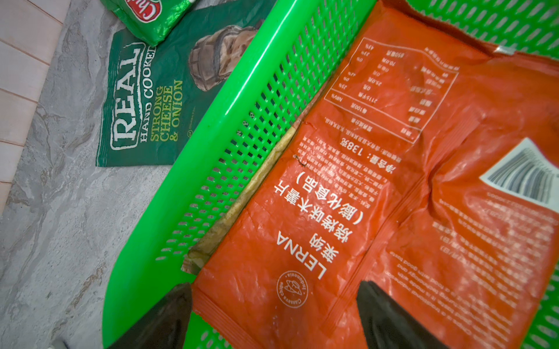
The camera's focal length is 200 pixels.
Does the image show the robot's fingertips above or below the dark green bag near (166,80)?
below

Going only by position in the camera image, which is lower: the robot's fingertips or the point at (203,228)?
the robot's fingertips

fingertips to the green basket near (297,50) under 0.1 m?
no

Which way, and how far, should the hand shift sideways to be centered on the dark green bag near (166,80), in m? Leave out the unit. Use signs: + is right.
-0.136

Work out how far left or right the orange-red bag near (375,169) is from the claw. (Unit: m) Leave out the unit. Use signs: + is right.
0.075

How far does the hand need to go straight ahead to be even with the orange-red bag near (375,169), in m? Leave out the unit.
0.071

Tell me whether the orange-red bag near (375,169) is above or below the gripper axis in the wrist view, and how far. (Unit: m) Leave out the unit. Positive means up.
0.028

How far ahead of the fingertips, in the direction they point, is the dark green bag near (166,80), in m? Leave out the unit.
0.209

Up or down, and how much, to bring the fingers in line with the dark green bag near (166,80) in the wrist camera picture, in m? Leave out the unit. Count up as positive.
0.080

